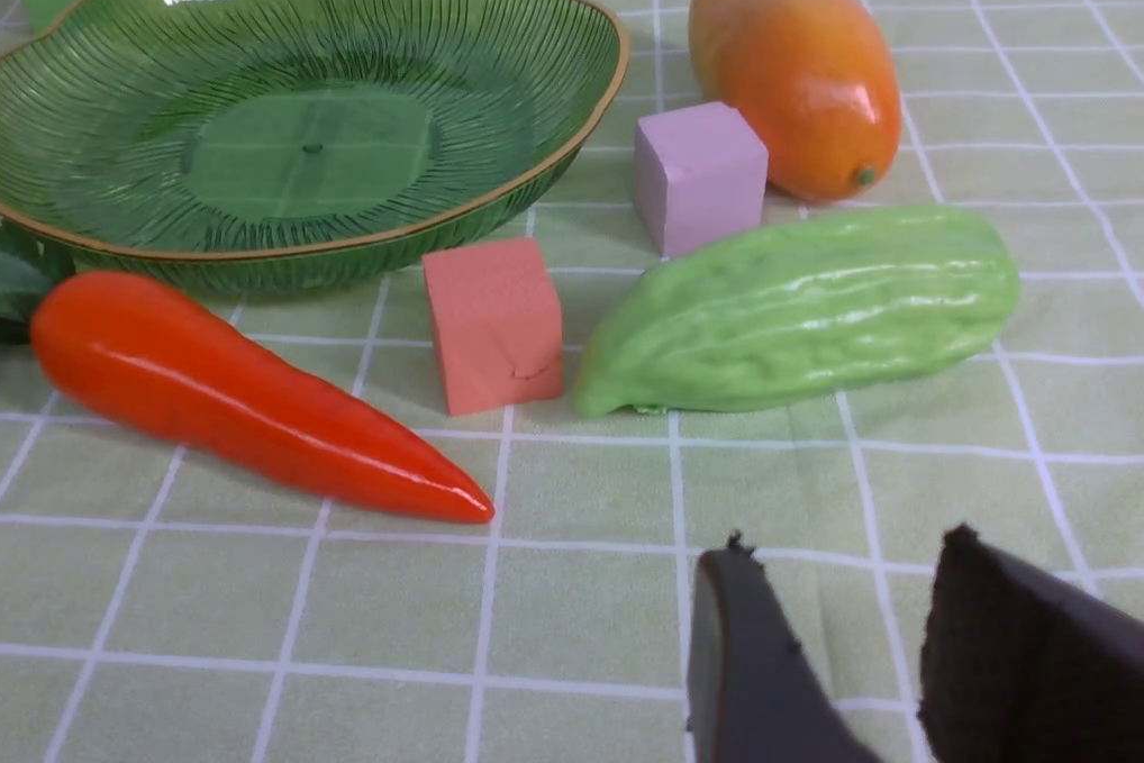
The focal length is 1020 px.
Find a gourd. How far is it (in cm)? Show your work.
Position in the image: (802, 309)
Endpoints: (582, 357), (1015, 264)
Apparent size = √((1015 − 582)² + (357 − 264)²) = 443 px
True size ≈ 12.1 cm
Distance = focal length × true size ÷ apparent size = 1020 × 12.1 ÷ 443 = 27.9 cm
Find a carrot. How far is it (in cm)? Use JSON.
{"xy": [246, 392], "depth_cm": 28.2}
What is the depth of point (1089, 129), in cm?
38.6
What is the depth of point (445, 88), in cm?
44.8
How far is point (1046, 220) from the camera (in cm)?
34.8
